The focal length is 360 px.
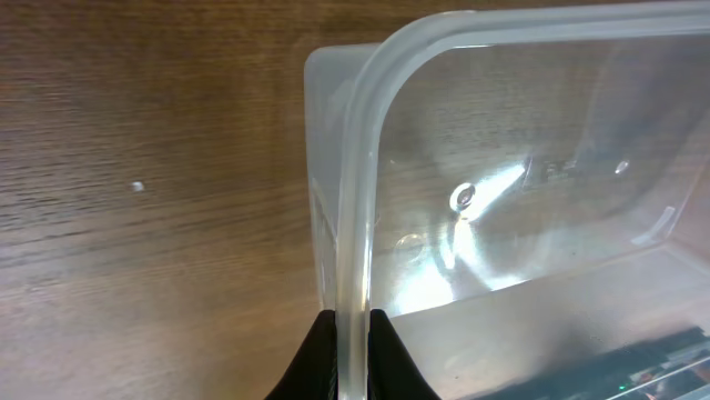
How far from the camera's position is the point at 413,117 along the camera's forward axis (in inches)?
7.26

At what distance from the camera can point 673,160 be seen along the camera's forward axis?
0.281 meters

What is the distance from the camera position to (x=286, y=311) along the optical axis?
0.239 metres

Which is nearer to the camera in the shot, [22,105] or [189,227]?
[22,105]

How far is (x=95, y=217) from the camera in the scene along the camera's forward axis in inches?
6.38

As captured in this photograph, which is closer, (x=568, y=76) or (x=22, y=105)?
(x=22, y=105)

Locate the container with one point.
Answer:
(361, 145)

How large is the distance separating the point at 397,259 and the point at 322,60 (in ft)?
0.464

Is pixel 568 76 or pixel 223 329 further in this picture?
pixel 223 329

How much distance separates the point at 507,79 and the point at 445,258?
0.128 metres

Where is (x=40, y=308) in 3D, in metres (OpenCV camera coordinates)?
(-0.160, 0.054, 0.181)

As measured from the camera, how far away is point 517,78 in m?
0.192

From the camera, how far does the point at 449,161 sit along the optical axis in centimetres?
20.9

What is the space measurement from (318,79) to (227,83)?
0.038m

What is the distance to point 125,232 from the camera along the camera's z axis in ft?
0.561

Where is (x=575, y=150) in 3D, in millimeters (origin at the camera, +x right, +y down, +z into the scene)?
(146, -34, 239)

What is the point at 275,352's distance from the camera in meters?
0.262

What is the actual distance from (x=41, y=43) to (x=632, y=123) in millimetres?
319
